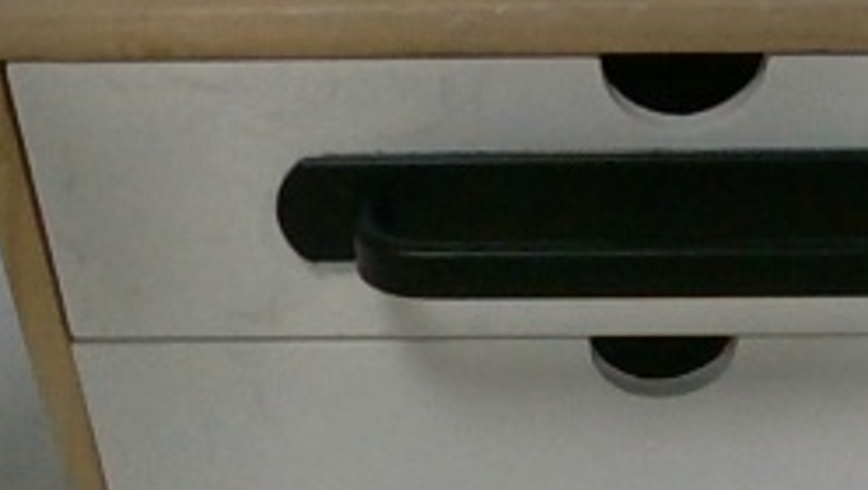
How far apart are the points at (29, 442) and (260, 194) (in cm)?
11.2
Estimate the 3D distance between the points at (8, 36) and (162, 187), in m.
0.051
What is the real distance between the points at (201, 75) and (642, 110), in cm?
10.6
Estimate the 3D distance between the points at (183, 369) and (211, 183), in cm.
7.1
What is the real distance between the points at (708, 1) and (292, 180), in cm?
10.8
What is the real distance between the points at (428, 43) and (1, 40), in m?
0.101
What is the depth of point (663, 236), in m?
0.301
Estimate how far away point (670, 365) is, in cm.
36.9
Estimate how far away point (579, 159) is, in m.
0.327
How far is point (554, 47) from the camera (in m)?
0.322
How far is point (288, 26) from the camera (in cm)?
31.5
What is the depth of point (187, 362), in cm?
37.1
